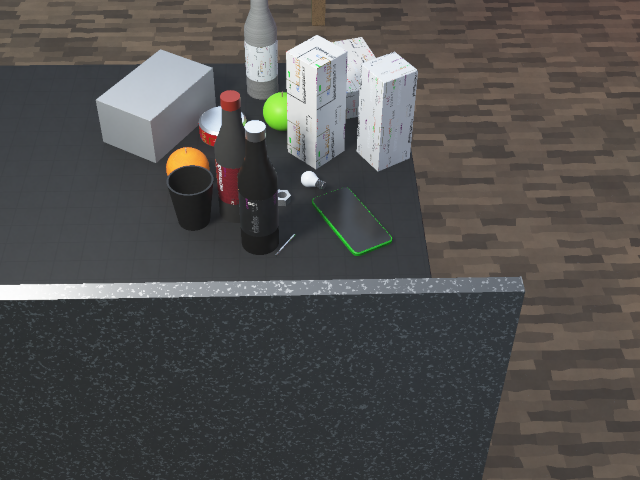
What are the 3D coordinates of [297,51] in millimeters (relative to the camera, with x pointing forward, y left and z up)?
(1570, 37, 306)

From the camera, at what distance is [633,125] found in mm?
3068

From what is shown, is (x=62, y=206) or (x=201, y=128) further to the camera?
(x=201, y=128)

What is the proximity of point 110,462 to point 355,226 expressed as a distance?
0.605m

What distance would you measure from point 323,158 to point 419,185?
1203mm

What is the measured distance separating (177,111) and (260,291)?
822 millimetres

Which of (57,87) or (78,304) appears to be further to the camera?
(57,87)

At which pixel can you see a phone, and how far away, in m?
(351, 221), 1.575 m

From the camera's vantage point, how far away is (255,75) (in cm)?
179.2

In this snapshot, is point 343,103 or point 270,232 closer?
point 270,232

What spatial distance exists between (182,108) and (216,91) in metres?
0.161

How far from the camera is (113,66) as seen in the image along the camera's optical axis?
190.2 centimetres

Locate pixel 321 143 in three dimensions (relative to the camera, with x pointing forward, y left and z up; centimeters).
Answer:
(165.2, -0.3, 16.5)

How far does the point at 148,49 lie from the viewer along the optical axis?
335.2 centimetres

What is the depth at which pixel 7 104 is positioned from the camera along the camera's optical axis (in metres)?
1.808

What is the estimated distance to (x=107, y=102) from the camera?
1660 mm

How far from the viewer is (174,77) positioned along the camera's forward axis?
1715mm

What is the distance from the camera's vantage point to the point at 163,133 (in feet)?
5.492
